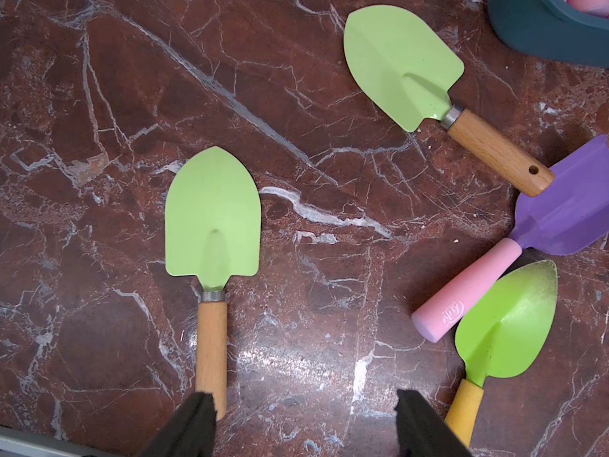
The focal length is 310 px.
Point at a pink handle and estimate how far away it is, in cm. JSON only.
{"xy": [443, 310], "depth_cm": 23.8}
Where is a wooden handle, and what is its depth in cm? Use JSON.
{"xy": [520, 169], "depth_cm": 23.0}
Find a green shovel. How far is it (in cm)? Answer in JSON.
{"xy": [214, 210], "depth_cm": 25.0}
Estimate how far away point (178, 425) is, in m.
0.078
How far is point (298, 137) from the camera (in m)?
0.255
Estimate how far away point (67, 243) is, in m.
0.251
